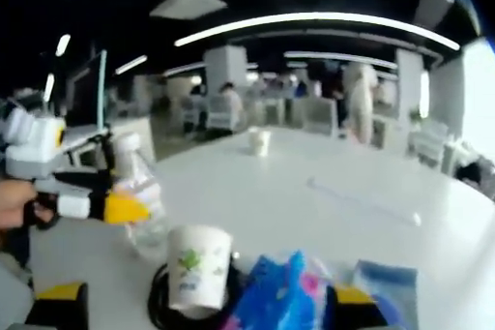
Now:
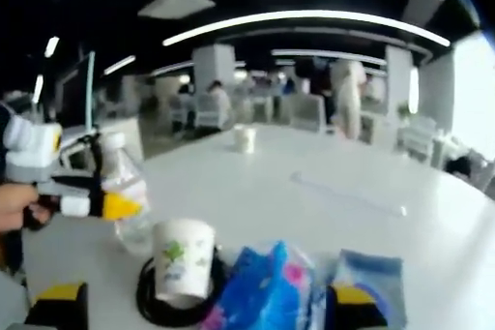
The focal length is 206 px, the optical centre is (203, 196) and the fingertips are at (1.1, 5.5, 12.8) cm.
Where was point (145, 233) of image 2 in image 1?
[159, 238]
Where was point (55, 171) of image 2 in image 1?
[58, 168]
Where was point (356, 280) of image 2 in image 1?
[372, 291]
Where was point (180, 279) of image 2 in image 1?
[196, 289]
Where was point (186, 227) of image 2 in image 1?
[203, 235]
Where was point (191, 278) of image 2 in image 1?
[207, 288]
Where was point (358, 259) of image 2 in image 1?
[374, 270]
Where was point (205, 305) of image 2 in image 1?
[220, 315]
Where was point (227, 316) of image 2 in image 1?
[243, 327]
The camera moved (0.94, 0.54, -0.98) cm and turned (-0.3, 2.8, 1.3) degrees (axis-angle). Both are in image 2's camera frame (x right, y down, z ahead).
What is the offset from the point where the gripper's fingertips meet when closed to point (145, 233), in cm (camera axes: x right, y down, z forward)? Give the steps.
In image 1: (159, 238)
Lens distortion: small
Without the rotation = (159, 238) rotated by (0.3, -2.8, -1.3) degrees = (149, 238)
Disparity in y = 238 - 233 = 5 px, too small to triangulate
Depth by eye ~ 29.2 cm
Right of the camera ~ -8.5 cm
Down from the camera ~ 5.5 cm
Offset = (right, down, depth) - fingertips = (-8.5, 5.5, 29.2) - (1.1, 5.5, 12.8) = (-9.6, 0.0, 16.4) cm
Would the fingertips close on that exact spot? no
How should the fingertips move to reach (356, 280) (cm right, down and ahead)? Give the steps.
In image 1: (372, 291)
Lens distortion: too large to triangulate
Depth by eye ~ 19.3 cm
Right of the camera ~ 19.6 cm
Down from the camera ~ 10.7 cm
Offset = (right, down, depth) - fingertips = (19.6, 10.7, 19.3) - (1.1, 5.5, 12.8) = (18.5, 5.2, 6.5) cm
Would the fingertips close on that exact spot? no
